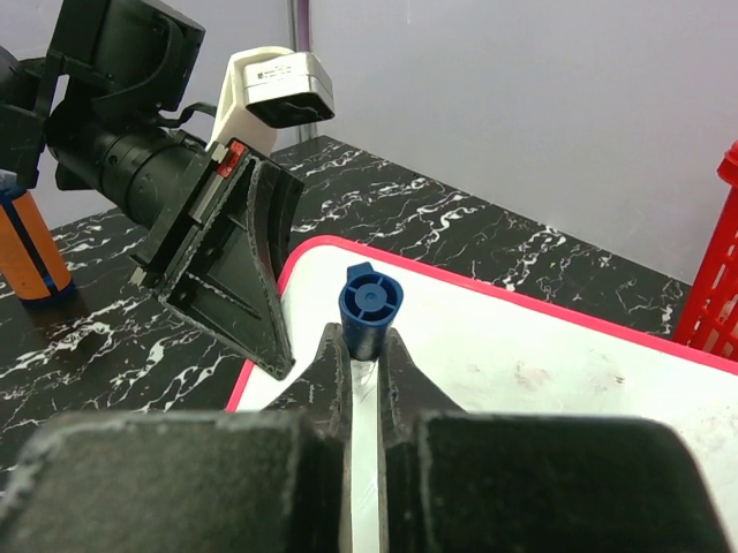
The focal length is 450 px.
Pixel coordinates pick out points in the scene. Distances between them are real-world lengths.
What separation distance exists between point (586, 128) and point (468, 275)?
246mm

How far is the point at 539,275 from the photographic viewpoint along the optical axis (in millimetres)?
582

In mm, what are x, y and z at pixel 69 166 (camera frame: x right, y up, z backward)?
(-187, 71, -275)

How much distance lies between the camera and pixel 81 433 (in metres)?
0.03

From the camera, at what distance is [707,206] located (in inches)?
20.89

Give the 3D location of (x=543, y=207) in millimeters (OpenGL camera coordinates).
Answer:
(255, 110, -675)

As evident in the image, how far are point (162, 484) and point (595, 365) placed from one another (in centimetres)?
22.2

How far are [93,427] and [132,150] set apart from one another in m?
0.27

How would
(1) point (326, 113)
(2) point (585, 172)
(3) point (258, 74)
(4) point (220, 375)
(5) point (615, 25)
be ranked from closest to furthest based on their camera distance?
(3) point (258, 74) < (1) point (326, 113) < (4) point (220, 375) < (5) point (615, 25) < (2) point (585, 172)

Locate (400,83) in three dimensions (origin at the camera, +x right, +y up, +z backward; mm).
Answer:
(45, 326, -741)

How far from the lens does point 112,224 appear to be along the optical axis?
637 millimetres

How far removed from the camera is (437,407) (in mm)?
83

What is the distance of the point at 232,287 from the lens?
0.836ft

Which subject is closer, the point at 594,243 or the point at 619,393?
the point at 619,393

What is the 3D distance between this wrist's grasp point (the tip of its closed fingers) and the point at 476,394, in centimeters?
9.9

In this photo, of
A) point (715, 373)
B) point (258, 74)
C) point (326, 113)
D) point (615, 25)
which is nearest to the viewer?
point (715, 373)

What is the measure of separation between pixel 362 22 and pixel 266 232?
0.61 m

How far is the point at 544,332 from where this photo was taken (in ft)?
0.74

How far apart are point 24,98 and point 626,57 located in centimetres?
57.8

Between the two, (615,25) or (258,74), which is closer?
(258,74)

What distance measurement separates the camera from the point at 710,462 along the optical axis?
0.03 m

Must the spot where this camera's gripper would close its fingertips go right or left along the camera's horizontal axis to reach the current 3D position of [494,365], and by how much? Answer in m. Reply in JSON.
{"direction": "right", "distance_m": 0.062}

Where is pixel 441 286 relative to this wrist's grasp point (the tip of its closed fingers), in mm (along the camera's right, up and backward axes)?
(38, 17, -95)

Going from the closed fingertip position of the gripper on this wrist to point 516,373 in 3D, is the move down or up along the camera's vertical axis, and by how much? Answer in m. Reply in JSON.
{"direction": "down", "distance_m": 0.026}

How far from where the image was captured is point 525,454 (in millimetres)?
32

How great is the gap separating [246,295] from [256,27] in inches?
26.75

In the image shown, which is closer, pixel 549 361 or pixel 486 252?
pixel 549 361
